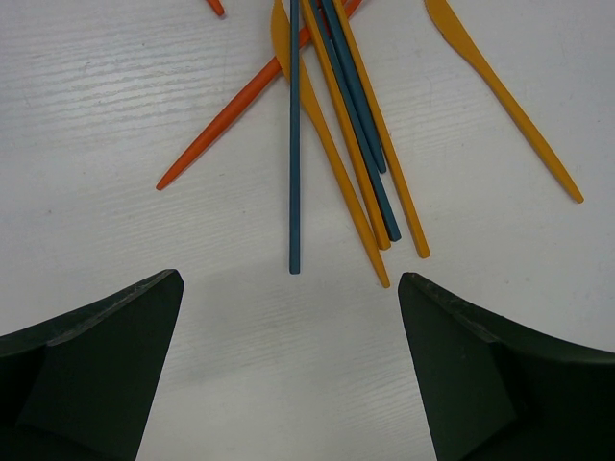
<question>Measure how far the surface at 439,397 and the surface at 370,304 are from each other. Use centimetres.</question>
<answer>15.0</answer>
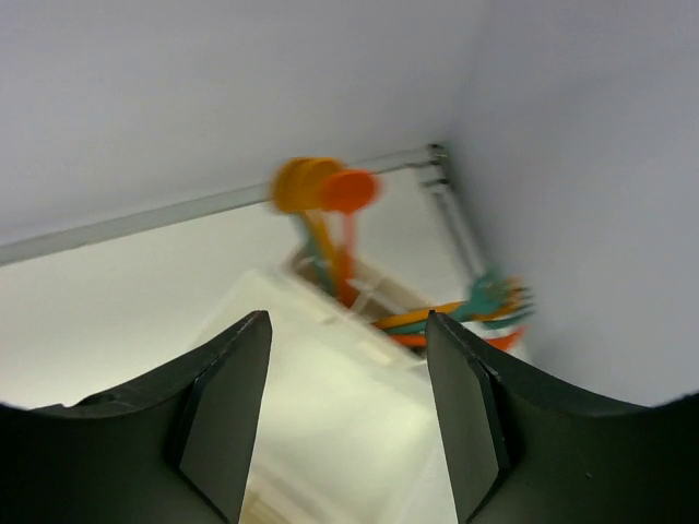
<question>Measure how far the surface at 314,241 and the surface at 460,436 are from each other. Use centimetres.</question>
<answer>23.4</answer>
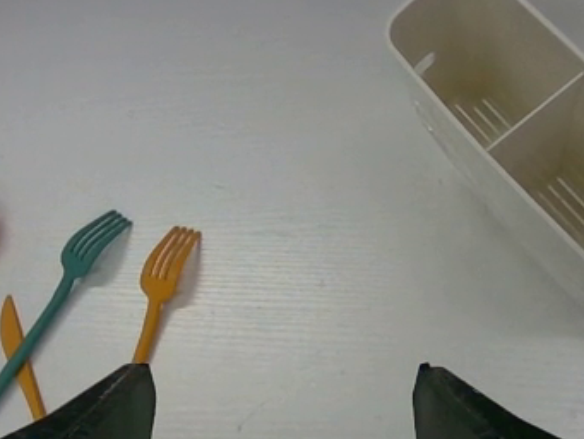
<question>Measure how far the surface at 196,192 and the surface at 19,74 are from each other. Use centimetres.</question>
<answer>16.9</answer>
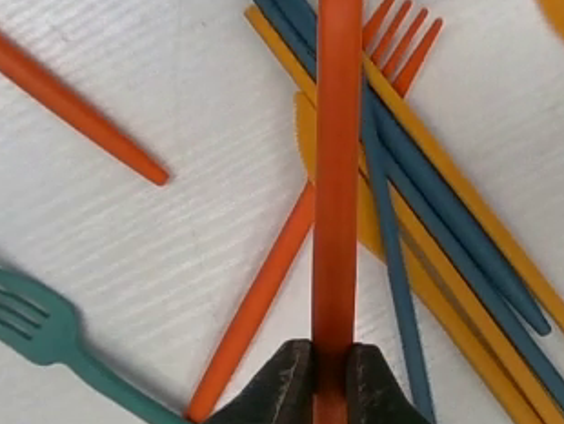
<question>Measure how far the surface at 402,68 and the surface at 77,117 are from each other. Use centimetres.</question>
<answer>9.6</answer>
